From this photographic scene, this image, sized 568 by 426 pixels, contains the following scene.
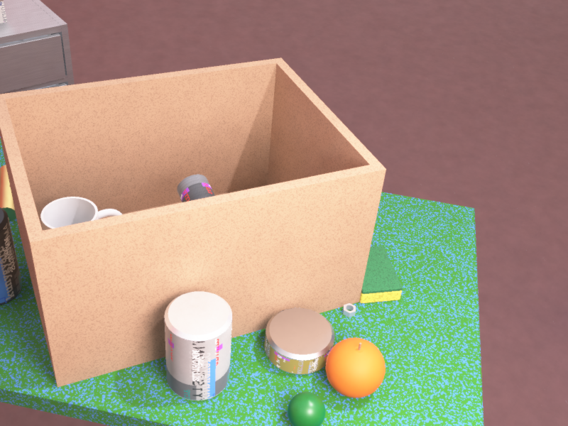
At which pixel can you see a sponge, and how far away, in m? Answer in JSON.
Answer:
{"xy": [380, 278], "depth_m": 0.960}

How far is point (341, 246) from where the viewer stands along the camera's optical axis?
0.870 m

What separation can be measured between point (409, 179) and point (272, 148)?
5.017 feet

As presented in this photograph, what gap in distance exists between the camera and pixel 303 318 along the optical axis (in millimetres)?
875

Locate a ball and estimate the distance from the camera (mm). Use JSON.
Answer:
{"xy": [306, 410], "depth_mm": 763}

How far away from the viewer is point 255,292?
2.801ft

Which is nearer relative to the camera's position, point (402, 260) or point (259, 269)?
point (259, 269)

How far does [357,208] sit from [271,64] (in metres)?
0.290

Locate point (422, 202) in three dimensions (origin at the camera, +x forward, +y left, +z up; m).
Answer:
(1.147, -0.226, 0.017)

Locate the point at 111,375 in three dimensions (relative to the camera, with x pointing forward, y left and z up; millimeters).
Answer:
(826, 203, -192)

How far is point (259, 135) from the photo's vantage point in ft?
3.543

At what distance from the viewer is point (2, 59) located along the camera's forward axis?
1665 mm

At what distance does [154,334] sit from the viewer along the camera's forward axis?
32.38 inches

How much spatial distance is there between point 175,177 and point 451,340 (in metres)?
0.465

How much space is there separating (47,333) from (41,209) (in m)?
0.292

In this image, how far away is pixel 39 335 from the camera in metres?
0.866

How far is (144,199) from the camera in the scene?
3.483 ft

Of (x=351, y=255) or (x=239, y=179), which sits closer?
(x=351, y=255)

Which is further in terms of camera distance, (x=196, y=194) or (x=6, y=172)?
(x=6, y=172)

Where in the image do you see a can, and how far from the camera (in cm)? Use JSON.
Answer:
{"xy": [299, 341], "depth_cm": 84.5}
